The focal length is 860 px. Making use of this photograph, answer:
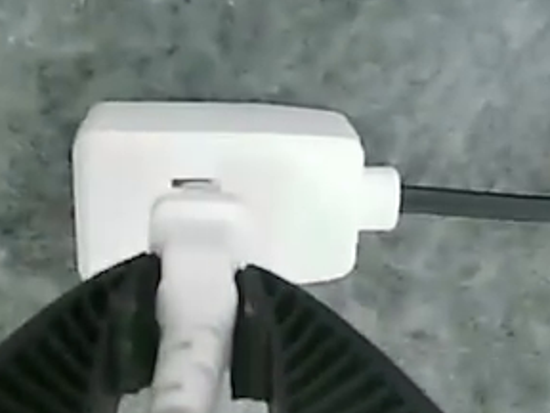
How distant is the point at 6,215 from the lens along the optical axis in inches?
6.52

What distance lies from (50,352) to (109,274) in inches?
0.73

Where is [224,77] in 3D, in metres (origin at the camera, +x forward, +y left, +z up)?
(0.157, 0.009, 0.024)

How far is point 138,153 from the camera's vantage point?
13.9cm

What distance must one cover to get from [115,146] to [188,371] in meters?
0.041

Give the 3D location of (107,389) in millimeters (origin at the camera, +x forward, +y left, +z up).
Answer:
(110, 21, -23)

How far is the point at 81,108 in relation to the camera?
158 mm

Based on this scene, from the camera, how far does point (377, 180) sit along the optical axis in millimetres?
151

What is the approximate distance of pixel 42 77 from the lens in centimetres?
15.5

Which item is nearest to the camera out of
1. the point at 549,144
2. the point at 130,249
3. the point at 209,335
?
the point at 209,335

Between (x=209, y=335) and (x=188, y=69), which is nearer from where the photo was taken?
(x=209, y=335)

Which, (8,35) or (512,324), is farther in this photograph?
(512,324)

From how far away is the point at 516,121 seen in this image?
0.537 ft

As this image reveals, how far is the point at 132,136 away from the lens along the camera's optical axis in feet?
0.453

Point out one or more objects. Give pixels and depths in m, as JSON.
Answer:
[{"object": "white outlet socket", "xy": [220, 194], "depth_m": 0.140}, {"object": "small white two-prong plug", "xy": [195, 266], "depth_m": 0.130}]

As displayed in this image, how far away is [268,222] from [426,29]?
0.151 feet

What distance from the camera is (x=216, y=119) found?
14.5 centimetres

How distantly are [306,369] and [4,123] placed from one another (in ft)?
0.265
